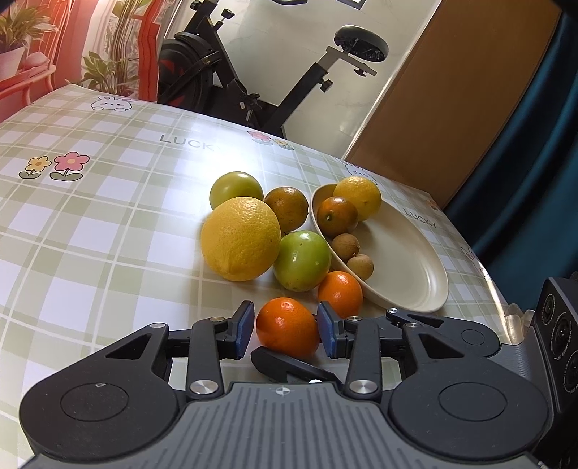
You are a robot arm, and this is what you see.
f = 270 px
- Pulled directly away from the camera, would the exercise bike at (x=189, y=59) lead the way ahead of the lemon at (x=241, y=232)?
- yes
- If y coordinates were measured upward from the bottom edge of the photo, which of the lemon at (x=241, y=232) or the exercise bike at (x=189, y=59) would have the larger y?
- the exercise bike
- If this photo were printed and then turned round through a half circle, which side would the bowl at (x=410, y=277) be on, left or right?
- left
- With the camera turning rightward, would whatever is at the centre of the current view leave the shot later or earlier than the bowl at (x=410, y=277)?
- earlier
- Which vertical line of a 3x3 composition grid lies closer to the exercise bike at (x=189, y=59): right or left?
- left
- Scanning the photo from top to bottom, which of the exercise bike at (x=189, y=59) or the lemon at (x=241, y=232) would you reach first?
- the exercise bike
